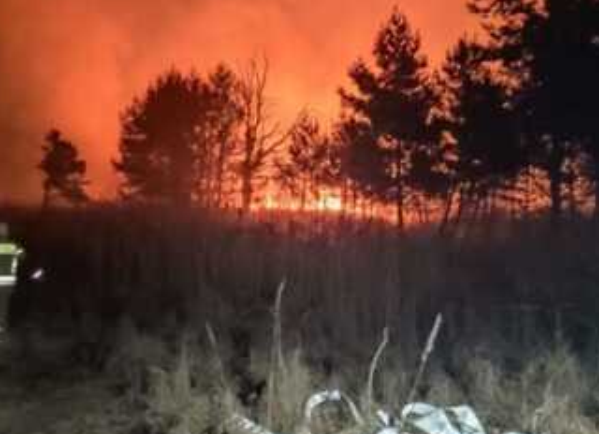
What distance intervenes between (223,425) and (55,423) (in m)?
1.71

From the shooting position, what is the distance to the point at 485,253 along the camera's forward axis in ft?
61.6

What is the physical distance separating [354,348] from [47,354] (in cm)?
329

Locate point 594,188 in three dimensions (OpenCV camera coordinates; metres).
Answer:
(11.01, -1.09, 32.87)

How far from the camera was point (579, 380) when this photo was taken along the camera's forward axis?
7195mm

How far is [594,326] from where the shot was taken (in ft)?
35.0

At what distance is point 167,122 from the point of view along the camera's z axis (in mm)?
53109

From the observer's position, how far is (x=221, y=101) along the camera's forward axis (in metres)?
49.6

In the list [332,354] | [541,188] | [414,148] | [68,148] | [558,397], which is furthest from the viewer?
[68,148]

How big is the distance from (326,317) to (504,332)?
2057 mm

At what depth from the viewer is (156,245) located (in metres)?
14.8

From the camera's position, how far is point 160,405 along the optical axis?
6574mm

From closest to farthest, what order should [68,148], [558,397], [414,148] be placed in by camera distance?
[558,397] < [414,148] < [68,148]

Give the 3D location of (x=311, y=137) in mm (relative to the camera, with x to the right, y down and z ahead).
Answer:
(644, -4222, 46400)

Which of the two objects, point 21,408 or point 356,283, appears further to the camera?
point 356,283

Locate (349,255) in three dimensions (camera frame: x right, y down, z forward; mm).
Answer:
(756, 579, 13471)

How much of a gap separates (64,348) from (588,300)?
7.42m

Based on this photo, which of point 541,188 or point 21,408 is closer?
point 21,408

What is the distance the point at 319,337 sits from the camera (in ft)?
31.1

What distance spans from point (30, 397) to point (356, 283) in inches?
200

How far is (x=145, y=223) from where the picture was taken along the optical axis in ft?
56.2

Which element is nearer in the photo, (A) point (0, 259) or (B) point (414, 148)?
(A) point (0, 259)

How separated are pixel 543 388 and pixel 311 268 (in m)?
5.82
